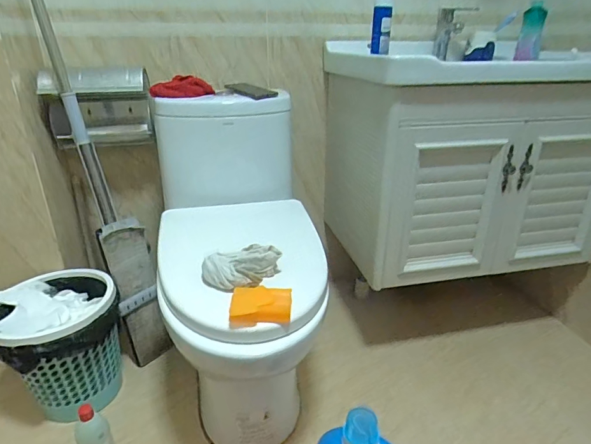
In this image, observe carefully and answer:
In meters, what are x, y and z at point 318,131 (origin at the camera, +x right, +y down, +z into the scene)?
(0.070, -0.279, 1.238)

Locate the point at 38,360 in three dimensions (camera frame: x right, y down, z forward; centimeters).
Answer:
(-53.7, 28.8, 83.6)

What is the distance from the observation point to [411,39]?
123.0 centimetres

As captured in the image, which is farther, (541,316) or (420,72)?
(541,316)

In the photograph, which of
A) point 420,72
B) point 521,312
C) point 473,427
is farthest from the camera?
point 521,312

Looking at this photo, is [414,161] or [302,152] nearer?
[414,161]

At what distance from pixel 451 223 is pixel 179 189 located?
712mm

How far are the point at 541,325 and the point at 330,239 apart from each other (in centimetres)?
71.1

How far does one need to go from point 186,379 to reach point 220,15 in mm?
953

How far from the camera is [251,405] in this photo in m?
0.853

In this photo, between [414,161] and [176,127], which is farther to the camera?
[176,127]

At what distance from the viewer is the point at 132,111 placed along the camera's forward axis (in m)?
1.096

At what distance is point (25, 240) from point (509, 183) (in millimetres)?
1191

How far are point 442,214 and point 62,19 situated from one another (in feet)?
3.503

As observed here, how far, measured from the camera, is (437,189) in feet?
3.339

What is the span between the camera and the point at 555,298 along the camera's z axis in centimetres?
119.0

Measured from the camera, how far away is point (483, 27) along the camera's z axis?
45.95 inches

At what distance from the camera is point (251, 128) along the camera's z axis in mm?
983

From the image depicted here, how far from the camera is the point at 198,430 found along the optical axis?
932 millimetres

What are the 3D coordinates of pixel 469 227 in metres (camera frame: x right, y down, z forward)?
(0.440, 0.014, 1.010)

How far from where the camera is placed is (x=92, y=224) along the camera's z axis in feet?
3.898

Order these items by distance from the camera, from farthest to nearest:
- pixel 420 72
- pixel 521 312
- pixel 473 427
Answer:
pixel 521 312
pixel 473 427
pixel 420 72

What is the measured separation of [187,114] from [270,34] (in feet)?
1.107
